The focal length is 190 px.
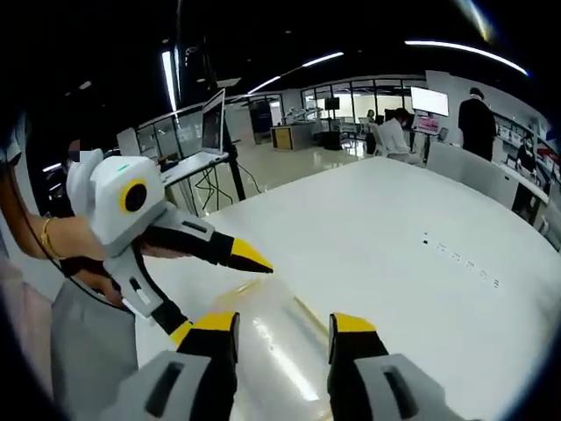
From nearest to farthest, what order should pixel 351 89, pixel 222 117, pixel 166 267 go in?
1. pixel 166 267
2. pixel 222 117
3. pixel 351 89

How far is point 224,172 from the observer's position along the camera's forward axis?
3541mm

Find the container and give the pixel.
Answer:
[280,351]

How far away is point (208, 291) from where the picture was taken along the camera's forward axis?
0.964 feet

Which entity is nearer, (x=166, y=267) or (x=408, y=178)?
(x=166, y=267)

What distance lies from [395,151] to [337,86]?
168.10 inches

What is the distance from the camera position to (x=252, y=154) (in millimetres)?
4662

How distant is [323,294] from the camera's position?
0.864 feet

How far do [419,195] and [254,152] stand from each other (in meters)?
4.979

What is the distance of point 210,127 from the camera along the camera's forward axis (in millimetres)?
611

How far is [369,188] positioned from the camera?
0.551m

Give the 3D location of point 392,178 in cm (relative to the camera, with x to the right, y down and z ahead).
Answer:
(43.2, -18.5, 61.2)

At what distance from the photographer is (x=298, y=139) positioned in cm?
427.8

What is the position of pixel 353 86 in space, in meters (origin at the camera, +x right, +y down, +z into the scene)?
(2.076, -4.029, 3.895)

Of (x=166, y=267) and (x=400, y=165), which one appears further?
(x=400, y=165)

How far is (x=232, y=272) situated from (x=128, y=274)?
23.0 cm

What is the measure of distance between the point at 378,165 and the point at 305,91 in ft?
20.008

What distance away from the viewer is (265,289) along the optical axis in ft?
0.941
